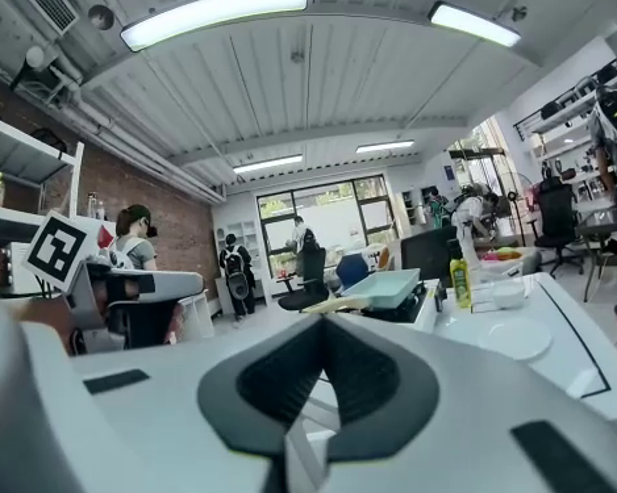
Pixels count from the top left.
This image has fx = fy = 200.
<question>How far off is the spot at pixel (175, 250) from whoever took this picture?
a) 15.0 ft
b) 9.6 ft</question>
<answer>b</answer>
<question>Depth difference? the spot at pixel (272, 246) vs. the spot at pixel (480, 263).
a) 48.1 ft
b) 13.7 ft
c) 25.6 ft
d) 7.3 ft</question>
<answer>d</answer>
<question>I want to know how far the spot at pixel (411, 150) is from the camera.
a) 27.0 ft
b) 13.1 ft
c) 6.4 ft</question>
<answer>b</answer>
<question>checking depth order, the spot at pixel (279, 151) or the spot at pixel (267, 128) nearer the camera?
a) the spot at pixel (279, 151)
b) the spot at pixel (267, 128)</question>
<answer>b</answer>
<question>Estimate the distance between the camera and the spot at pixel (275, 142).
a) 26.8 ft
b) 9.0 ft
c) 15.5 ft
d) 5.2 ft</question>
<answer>b</answer>
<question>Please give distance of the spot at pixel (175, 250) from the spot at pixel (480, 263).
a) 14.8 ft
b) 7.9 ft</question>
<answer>a</answer>
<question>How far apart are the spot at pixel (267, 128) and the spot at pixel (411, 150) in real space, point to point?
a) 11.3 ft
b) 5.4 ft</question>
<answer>a</answer>
